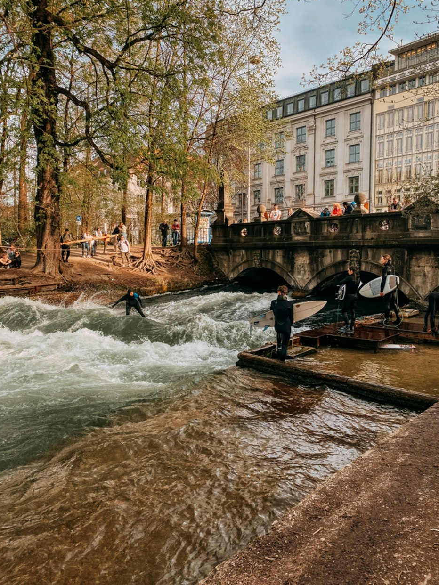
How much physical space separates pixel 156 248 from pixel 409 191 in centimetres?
1644

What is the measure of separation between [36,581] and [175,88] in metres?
17.3

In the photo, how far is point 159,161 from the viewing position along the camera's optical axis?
18315mm

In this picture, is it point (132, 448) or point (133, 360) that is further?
point (133, 360)

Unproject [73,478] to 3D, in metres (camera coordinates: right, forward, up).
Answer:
(-1.86, 5.32, -2.36)

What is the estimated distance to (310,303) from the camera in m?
12.1

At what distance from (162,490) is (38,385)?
17.5ft

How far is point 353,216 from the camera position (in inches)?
783

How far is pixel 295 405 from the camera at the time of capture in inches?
302

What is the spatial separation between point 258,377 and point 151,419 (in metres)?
3.00

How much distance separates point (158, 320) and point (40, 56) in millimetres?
12027

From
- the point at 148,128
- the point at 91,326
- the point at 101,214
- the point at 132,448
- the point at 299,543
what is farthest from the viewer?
the point at 101,214

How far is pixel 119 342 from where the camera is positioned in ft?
44.3

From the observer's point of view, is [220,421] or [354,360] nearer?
[220,421]

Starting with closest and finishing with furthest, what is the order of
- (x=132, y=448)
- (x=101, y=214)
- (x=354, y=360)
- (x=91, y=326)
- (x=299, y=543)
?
(x=299, y=543), (x=132, y=448), (x=354, y=360), (x=91, y=326), (x=101, y=214)

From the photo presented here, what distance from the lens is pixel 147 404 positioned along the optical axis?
8.00 meters

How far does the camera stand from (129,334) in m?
14.2

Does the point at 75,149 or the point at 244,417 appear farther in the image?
the point at 75,149

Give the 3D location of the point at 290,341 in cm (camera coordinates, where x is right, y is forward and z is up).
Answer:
(197, 1161, -136)

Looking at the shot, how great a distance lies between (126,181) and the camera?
57.8 ft

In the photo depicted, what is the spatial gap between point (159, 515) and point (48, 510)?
126cm

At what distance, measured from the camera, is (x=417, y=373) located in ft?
29.1

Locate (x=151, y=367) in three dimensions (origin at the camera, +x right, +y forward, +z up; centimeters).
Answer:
(-175, 1084, -194)
